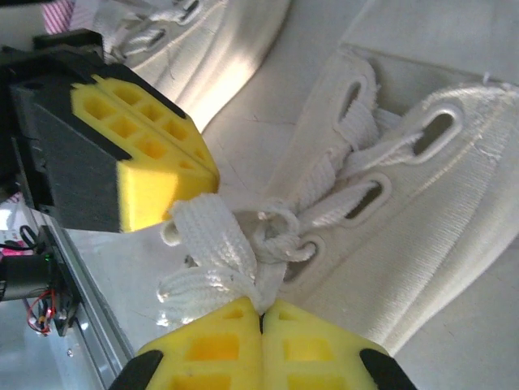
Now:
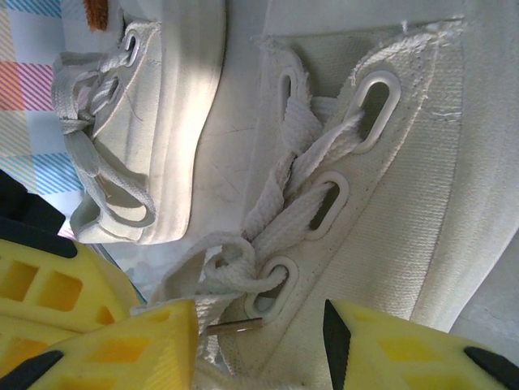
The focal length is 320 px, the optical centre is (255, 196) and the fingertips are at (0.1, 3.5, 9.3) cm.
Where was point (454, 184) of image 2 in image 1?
[478, 210]
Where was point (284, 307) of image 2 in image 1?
[306, 281]
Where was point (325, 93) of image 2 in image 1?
[387, 108]
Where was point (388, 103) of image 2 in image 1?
[449, 132]
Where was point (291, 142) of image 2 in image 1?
[351, 137]
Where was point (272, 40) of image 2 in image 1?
[351, 49]
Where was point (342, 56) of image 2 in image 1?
[413, 83]
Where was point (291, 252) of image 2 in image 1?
[325, 233]
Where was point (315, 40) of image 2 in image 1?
[396, 62]
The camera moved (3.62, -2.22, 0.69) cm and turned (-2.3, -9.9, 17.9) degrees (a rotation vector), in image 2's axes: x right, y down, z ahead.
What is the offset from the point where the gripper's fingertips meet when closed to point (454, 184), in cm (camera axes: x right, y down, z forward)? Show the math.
In image 1: (478, 210)
Lens distortion: small
Without the rotation = (478, 210) rotated by (2.3, 9.9, -17.9) degrees = (563, 109)
Parallax in x = 563 - 454 = 109 px
Pixels from centre = 563 - 255 = 308 px
Depth = (focal length * move right - pixels from centre * move ahead) / parallax = (320 * 3.62 - 308 * 0.69) / 109 = (1158.4 - 212.52) / 109 = 945.88 / 109 = 8.7 cm
Right of the camera = (x - centre x) * depth / focal length = (454 - 255) * 8.7 / 320 = 5.4 cm
Down from the camera = (y - centre y) * depth / focal length = (184 - 196) * 8.7 / 320 = -0.3 cm
Offset = (right, down, depth) - fingertips = (5.4, -0.3, 8.7) - (0.1, 3.5, 9.3) = (5.3, -3.8, -0.6) cm
Between the fingers? no
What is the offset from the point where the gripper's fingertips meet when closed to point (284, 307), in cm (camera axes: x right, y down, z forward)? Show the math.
In image 1: (306, 281)
Lens distortion: small
Without the rotation = (306, 281) rotated by (2.3, 9.9, -17.9) degrees = (386, 242)
Parallax in x = 386 - 284 = 102 px
Pixels from centre = 386 - 255 = 131 px
Depth = (focal length * move right - pixels from centre * move ahead) / parallax = (320 * 3.62 - 131 * 0.69) / 102 = (1158.4 - 90.39) / 102 = 1068.01 / 102 = 10.5 cm
Right of the camera = (x - centre x) * depth / focal length = (284 - 255) * 10.5 / 320 = 1.0 cm
Down from the camera = (y - centre y) * depth / focal length = (307 - 196) * 10.5 / 320 = 3.6 cm
Offset = (right, down, depth) - fingertips = (1.0, 3.6, 10.5) - (0.1, 3.5, 9.3) = (0.9, 0.1, 1.2) cm
Between the fingers? maybe
